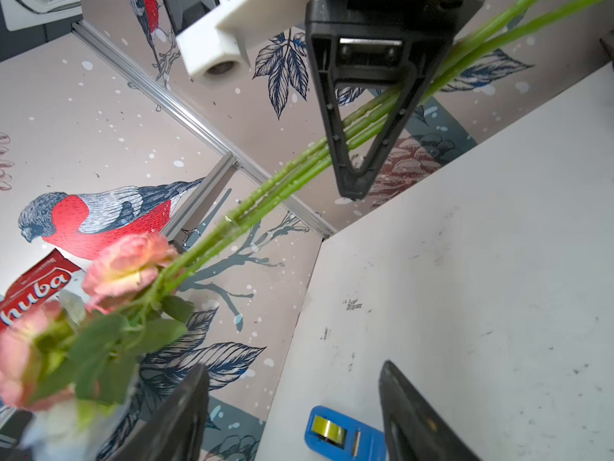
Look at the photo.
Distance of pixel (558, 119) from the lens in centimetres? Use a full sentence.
Seen from the camera, pixel (558, 119) lies at a depth of 43.8 centimetres.
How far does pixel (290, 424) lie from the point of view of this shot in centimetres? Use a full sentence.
The z-distance from the camera to pixel (290, 424) is 51.9 centimetres.
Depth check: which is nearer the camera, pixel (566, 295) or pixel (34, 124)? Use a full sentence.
For pixel (566, 295) versus pixel (34, 124), closer to the camera is pixel (566, 295).
